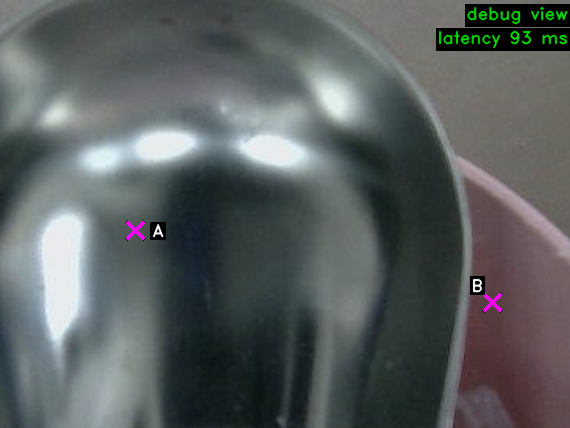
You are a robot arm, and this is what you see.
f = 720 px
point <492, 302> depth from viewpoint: 0.155 m
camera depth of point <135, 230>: 0.144 m
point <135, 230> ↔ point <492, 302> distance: 0.077 m
